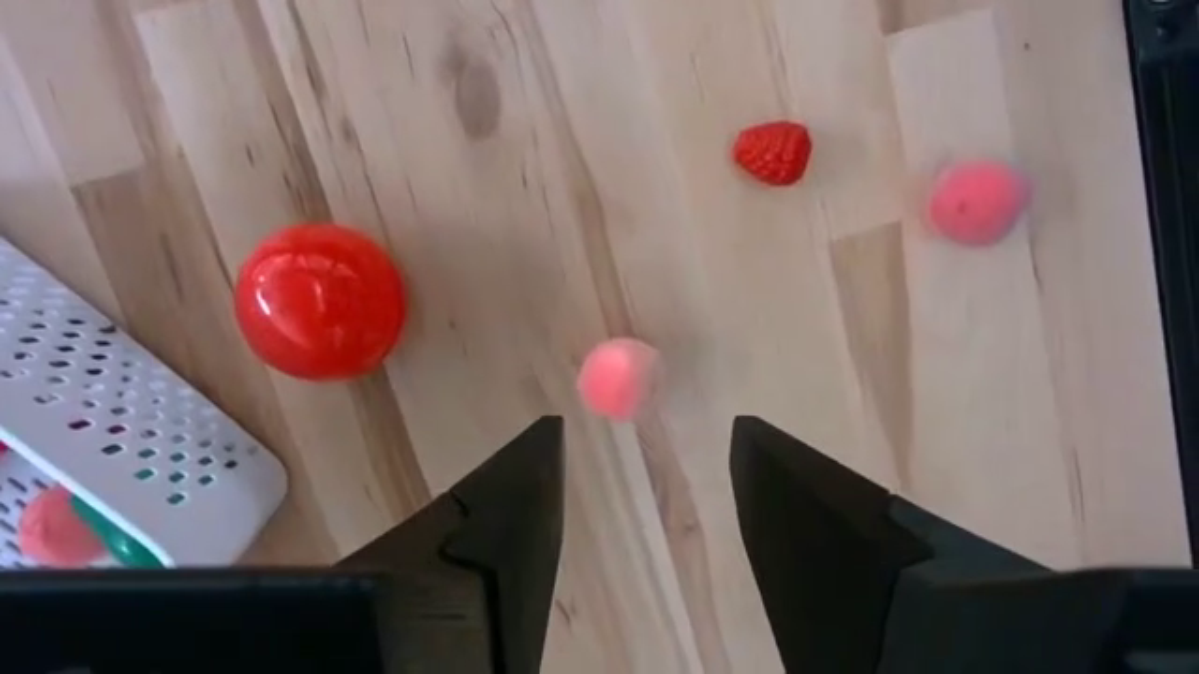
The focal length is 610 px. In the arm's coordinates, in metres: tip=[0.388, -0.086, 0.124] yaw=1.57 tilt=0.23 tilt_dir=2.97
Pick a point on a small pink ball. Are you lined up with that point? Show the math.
Small pink ball: at (619, 371)
Where the gripper would land: (620, 359)
Gap right in the image ≈ 0.000 m
Gap up in the image ≈ -0.004 m
Image right, in the arm's axes = (cos(yaw), sin(yaw)) = (cos(1.57), sin(1.57)) = (0.001, 1.000)
Image up, in the arm's axes = (-sin(yaw), cos(yaw)) = (-1.000, 0.001)
Move = gap right × image right + gap up × image up = 0.000 × (0.001, 1.000) + (-0.004) × (-1.000, 0.001) = (0.004, 0.000) m
Goal = tip + move = (0.388, -0.086) + (0.004, 0.000) = (0.392, -0.086) m
Length of the move = √(0.004² + 0.000²) = 0.004 m
Lined up (within 0.02 m)? 0.004 < 0.02, so yes
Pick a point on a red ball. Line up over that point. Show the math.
Red ball: at (323, 309)
Where the gripper would land: (620, 359)
Gap right in the image ≈ -0.098 m
Gap up in the image ≈ 0.020 m
Image right, in the arm's axes = (cos(yaw), sin(yaw)) = (cos(1.57), sin(1.57)) = (0.001, 1.000)
Image up, in the arm's axes = (-sin(yaw), cos(yaw)) = (-1.000, 0.001)
Move = gap right × image right + gap up × image up = -0.098 × (0.001, 1.000) + 0.020 × (-1.000, 0.001) = (-0.020, -0.098) m
Goal = tip + move = (0.388, -0.086) + (-0.020, -0.098) = (0.368, -0.184) m
Length of the move = √((-0.020)² + (-0.098)²) = 0.100 m
Already lined up (within 0.02 m)? 0.100 ≥ 0.02, so no
